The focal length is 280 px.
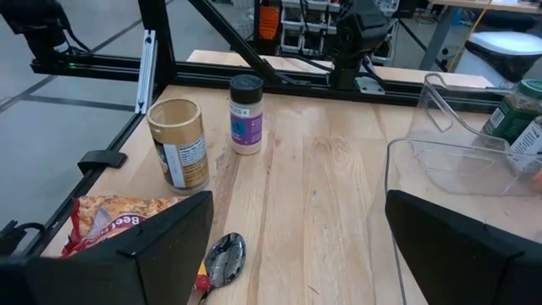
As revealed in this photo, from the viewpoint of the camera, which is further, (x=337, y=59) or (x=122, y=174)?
(x=337, y=59)

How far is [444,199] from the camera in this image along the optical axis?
1.232ft

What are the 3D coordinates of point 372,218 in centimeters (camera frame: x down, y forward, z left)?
(8.3, 34.6, -12.7)

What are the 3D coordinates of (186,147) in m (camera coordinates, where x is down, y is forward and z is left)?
(-0.006, 0.303, 0.096)

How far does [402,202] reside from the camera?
0.093 m

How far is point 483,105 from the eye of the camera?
21.37 inches

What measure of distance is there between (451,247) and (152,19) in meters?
0.547

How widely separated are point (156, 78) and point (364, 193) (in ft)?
1.429

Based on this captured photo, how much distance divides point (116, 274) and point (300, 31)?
7.218 ft

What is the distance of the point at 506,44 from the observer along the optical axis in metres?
1.632

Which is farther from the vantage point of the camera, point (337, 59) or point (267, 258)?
point (337, 59)

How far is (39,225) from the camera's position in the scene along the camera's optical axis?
30.4 cm

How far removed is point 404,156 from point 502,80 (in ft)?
5.973

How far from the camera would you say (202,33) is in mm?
2835

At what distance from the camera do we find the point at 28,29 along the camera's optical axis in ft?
1.657

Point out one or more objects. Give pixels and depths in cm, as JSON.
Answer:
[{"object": "green-labelled jar", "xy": [517, 123], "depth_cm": 42.4}, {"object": "spice bottle", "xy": [246, 114], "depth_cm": 36.8}, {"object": "gold can", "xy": [177, 145], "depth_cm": 29.7}]

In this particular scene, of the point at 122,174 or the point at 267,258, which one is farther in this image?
the point at 122,174

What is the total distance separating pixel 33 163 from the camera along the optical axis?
1.485 meters
